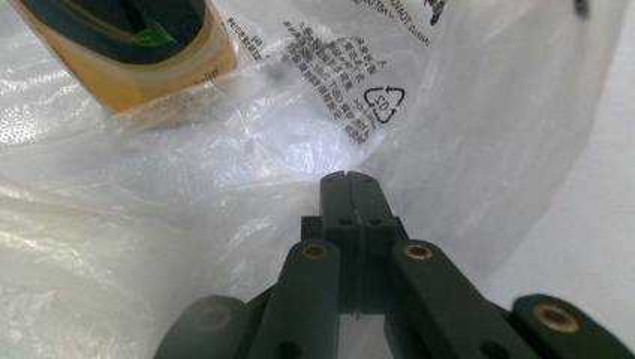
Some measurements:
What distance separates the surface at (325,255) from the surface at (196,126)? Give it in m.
0.091

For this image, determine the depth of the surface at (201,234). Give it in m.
0.126

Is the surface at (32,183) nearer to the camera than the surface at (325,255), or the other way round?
surface at (325,255)

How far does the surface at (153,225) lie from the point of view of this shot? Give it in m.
0.125

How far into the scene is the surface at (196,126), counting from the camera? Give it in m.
0.135

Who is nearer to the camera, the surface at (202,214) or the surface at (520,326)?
surface at (520,326)

